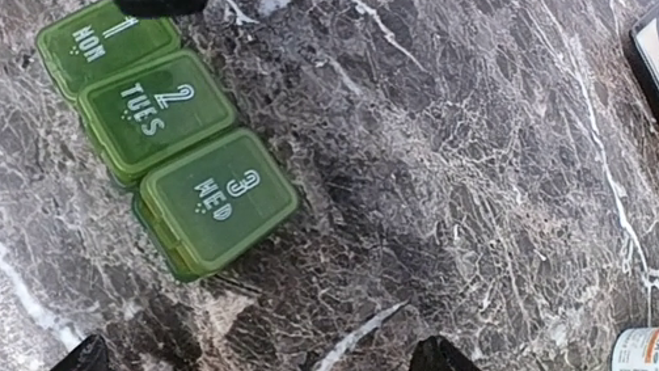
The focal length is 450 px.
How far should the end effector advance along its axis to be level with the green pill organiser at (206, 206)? Still 1.0 inches.
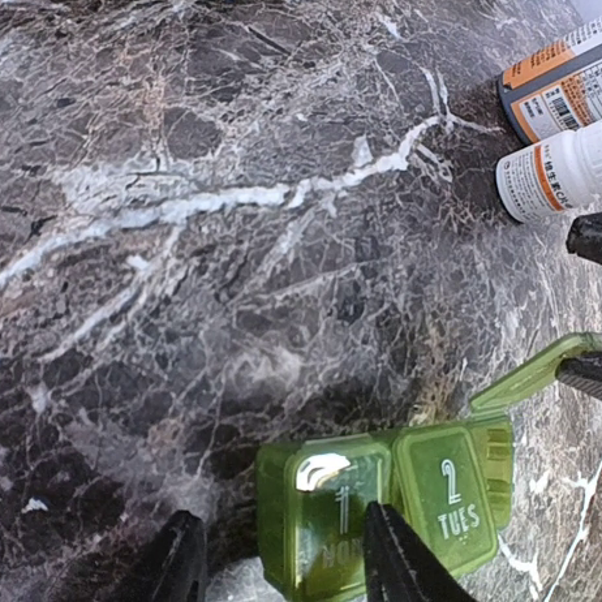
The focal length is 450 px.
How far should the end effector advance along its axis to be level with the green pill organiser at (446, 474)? Still 0.5 inches.
